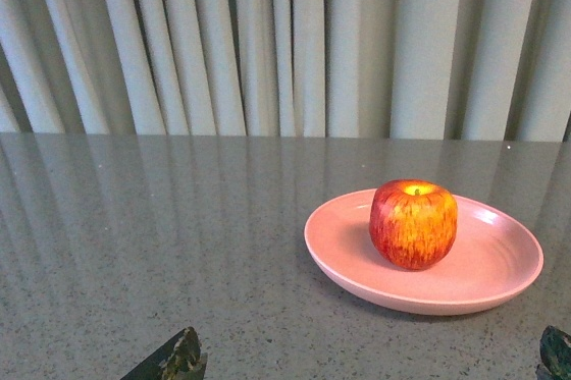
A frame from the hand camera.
Prompt: Hooking the apple and towing it leftward across the picture would take it which way, away from the centre or toward the centre?
Response: toward the centre

Prompt: If the image is split into two equal columns numbered 0 and 1 from the left, which holds the apple, column 0 or column 1?
Response: column 1

